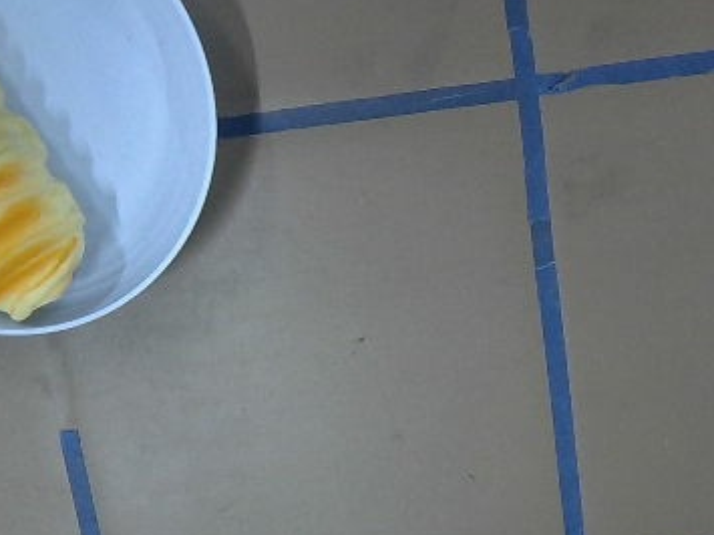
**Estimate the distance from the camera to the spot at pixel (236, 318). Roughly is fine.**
47 centimeters

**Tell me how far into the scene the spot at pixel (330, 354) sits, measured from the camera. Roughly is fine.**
46 centimeters

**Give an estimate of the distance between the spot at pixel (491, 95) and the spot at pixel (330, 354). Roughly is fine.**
15 centimeters

